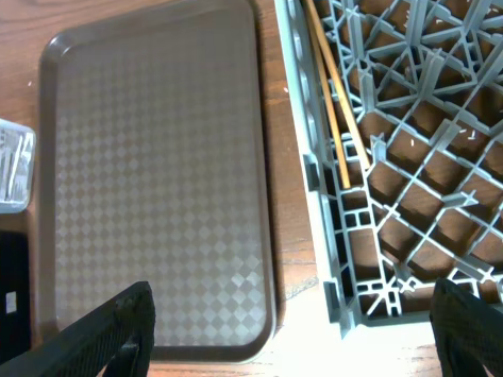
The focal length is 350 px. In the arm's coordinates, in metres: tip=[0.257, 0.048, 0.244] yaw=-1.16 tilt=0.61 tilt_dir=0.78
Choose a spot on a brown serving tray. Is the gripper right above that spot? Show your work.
Brown serving tray: pixel (153, 196)
Spot straight below the gripper: (359, 254)
Gap right in the picture ~ -0.235 m
Gap up in the picture ~ 0.060 m
Picture right, in the arm's axes = (cos(yaw), sin(yaw)) = (cos(-1.16), sin(-1.16)) = (0.399, -0.917)
Picture up, in the arm's axes = (-sin(yaw), cos(yaw)) = (0.917, 0.399)
Move = gap right * picture right + gap up * picture up = -0.235 * (0.399, -0.917) + 0.060 * (0.917, 0.399) = (-0.039, 0.239) m
New position = tip + move = (0.257, 0.048) + (-0.039, 0.239) = (0.218, 0.287) m
Length of the move = sqrt((-0.039)**2 + 0.239**2) = 0.242 m
Lined up (within 0.02 m)? 0.242 >= 0.02, so no
